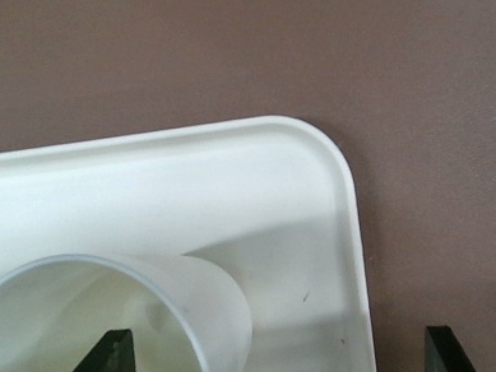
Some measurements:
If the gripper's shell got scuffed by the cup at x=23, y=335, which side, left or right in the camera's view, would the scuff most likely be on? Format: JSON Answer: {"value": "left"}
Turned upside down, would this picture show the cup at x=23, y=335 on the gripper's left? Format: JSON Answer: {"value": "no"}
